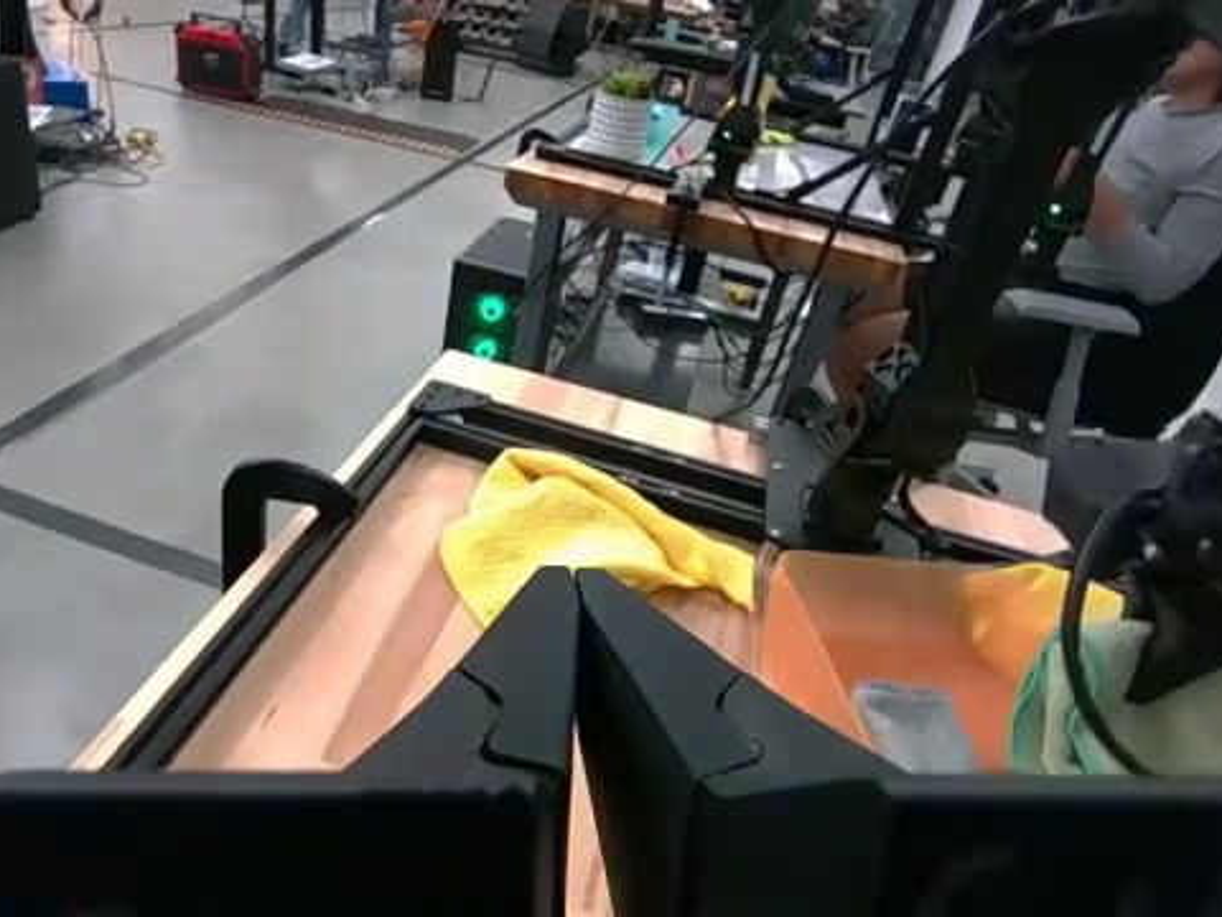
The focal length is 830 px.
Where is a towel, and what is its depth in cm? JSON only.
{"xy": [551, 518], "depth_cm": 58.7}
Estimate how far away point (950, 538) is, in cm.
66.8
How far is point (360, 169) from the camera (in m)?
4.300
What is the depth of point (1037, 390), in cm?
160.1
